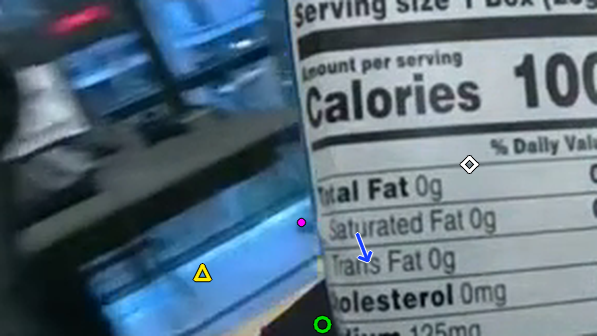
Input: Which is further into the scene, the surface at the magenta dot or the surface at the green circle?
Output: The surface at the magenta dot
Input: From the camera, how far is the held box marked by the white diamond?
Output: About 0.07 m
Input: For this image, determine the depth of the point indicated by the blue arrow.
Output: About 0.07 m
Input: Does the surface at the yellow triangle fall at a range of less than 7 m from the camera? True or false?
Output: True
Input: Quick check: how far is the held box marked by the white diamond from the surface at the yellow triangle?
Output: About 3.46 m
